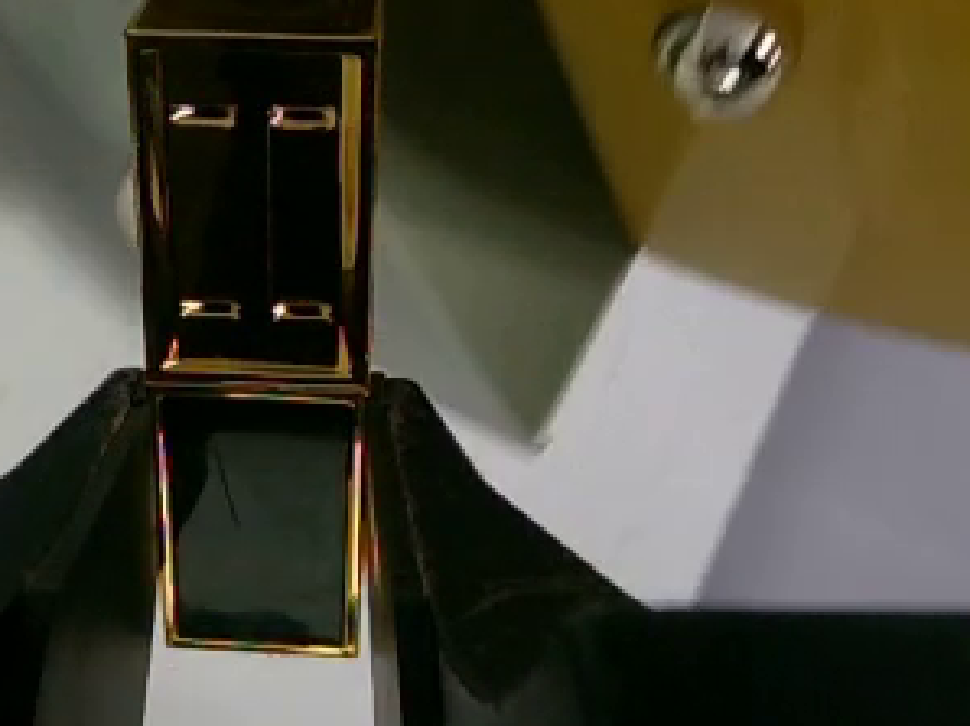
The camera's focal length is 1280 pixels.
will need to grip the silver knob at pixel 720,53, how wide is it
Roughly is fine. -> About 2 centimetres
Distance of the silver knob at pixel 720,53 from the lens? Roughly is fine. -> About 20 centimetres
